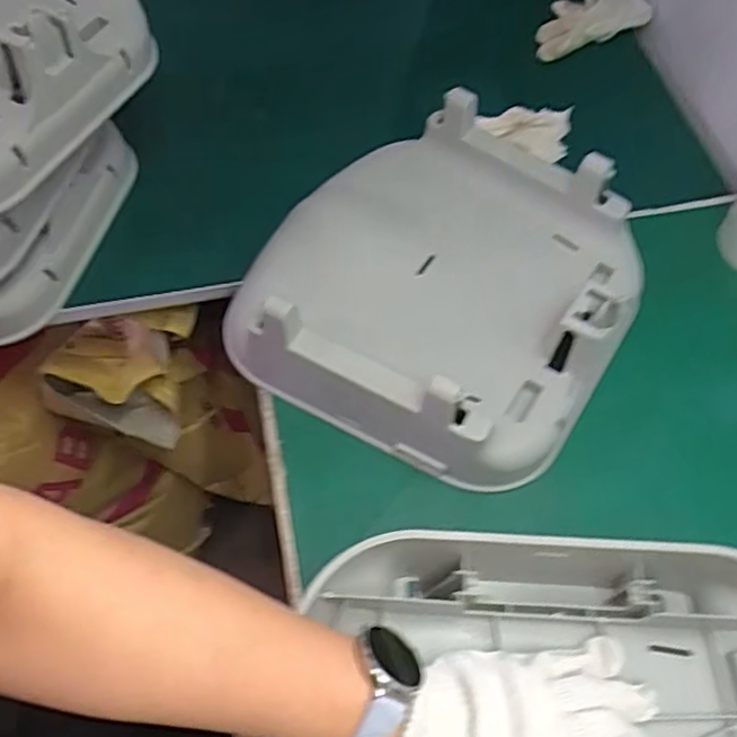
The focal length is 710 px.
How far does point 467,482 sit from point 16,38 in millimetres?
468

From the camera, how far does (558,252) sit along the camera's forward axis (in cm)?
63.8

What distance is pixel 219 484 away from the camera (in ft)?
3.820

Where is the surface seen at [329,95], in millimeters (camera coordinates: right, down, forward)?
(-62, -433, 1124)

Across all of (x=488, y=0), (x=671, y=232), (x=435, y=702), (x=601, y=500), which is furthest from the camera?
(x=488, y=0)

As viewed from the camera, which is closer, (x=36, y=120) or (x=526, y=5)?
(x=36, y=120)

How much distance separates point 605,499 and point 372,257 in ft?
0.935

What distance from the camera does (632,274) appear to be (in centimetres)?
62.7

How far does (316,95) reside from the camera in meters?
1.132

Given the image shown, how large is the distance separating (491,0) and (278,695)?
1002mm

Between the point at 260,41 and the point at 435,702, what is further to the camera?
the point at 260,41

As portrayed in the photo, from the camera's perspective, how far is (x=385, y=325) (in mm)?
602

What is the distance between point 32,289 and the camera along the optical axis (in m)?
0.653

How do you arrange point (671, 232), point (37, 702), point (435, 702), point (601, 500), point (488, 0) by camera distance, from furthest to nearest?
point (488, 0) > point (671, 232) > point (601, 500) > point (435, 702) > point (37, 702)

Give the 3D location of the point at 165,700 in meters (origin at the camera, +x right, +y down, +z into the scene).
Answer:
(-0.088, 0.143, 0.306)

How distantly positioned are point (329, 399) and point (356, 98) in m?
0.712

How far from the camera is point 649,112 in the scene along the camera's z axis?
33.80 inches

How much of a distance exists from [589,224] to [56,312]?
503 mm

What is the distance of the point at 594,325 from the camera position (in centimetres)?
54.6

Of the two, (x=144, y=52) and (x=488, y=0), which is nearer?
(x=144, y=52)

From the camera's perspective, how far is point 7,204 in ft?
1.839

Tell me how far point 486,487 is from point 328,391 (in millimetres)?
147

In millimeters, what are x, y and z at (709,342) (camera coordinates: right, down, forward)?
(307, -24, 639)
